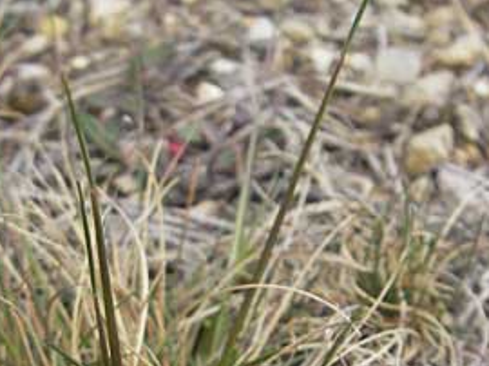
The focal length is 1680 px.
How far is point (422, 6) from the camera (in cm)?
62.0
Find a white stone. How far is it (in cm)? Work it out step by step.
Pixel: (430, 149)
Opposite edges: (408, 171), (451, 129)
Span in the image = √((451 − 408)² + (171 − 129)²) = 60 px
Real span ≈ 2.0 cm
Distance = focal length × real span ÷ span in the image = 1680 × 2.0 ÷ 60 = 56.0 cm
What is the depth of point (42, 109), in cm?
57.3
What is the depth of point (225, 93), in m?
0.577
